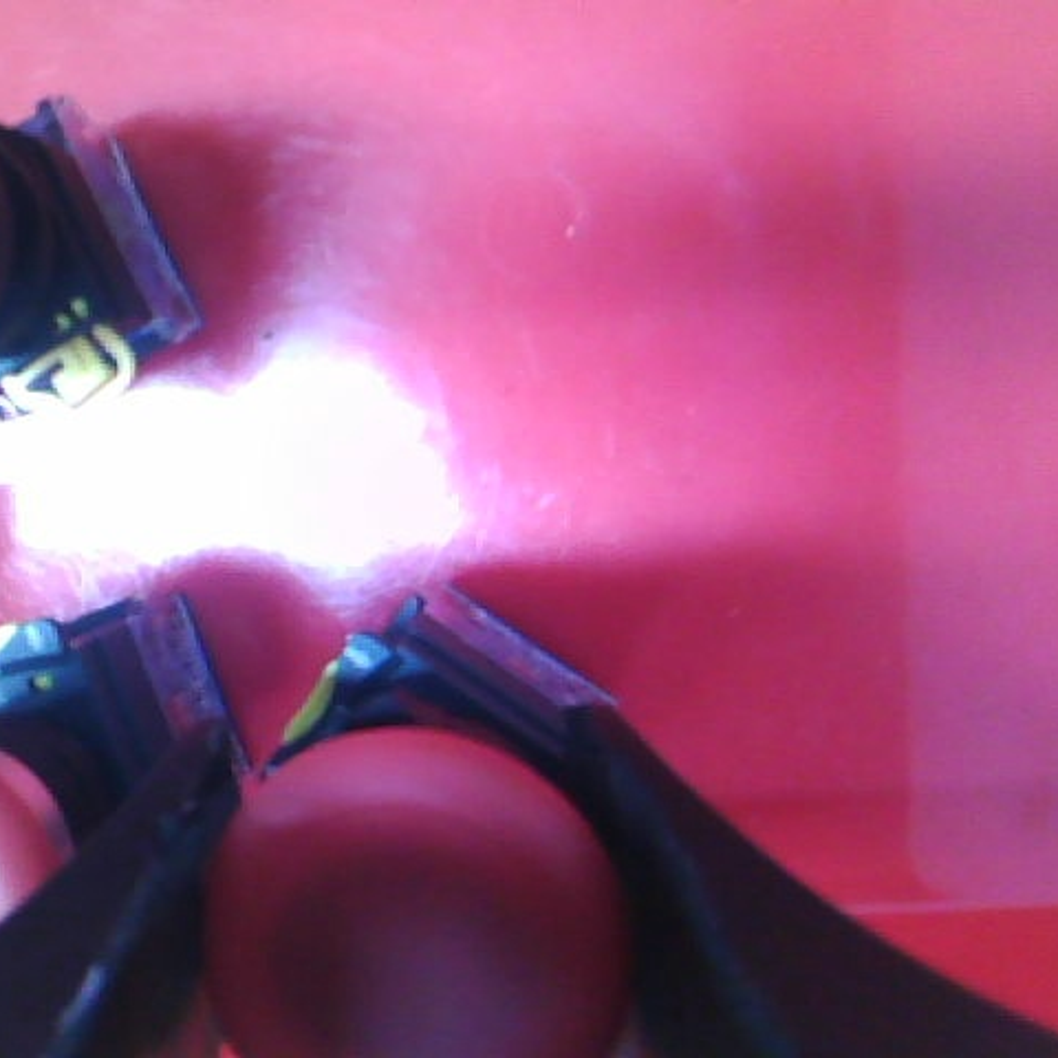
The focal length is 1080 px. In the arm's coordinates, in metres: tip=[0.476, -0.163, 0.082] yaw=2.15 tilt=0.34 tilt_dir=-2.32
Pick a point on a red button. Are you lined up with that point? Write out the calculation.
Red button: pixel (417, 895)
Going straight down, the gripper lands at: (419, 801)
Error right in the picture ≈ 0.002 m
Error up in the picture ≈ 0.001 m
Picture right, in the arm's axes = (cos(yaw), sin(yaw)) = (cos(2.15), sin(2.15)) = (-0.547, 0.837)
Picture up, in the arm's axes = (-sin(yaw), cos(yaw)) = (-0.837, -0.547)
Move = error right × picture right + error up × picture up = 0.002 × (-0.547, 0.837) + 0.001 × (-0.837, -0.547) = (-0.002, 0.001) m
Target = tip + move = (0.476, -0.163) + (-0.002, 0.001) = (0.474, -0.162) m
Distance to move = √((-0.002)² + 0.001²) = 0.002 m
Lined up (within 0.02 m)? 0.002 < 0.02, so yes
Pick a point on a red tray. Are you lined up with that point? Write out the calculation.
Red tray: pixel (750, 331)
Going straight down, the gripper lands at: (419, 801)
Error right in the picture ≈ 0.048 m
Error up in the picture ≈ 0.055 m
Picture right, in the arm's axes = (cos(yaw), sin(yaw)) = (cos(2.15), sin(2.15)) = (-0.547, 0.837)
Picture up, in the arm's axes = (-sin(yaw), cos(yaw)) = (-0.837, -0.547)
Move = error right × picture right + error up × picture up = 0.048 × (-0.547, 0.837) + 0.055 × (-0.837, -0.547) = (-0.072, 0.010) m
Target = tip + move = (0.476, -0.163) + (-0.072, 0.010) = (0.404, -0.153) m
Distance to move = √((-0.072)² + 0.010²) = 0.073 m
Lined up (within 0.02 m)? 0.073 ≥ 0.02, so no
